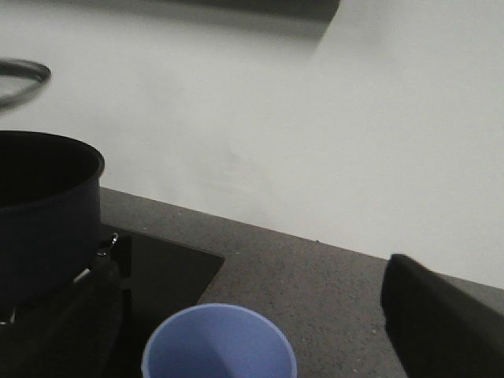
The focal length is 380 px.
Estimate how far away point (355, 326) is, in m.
0.406
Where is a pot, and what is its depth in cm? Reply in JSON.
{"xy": [50, 212], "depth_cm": 27.6}
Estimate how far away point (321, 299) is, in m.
0.439
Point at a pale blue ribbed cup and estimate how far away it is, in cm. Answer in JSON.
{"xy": [214, 340], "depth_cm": 25.9}
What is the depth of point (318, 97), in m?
0.479
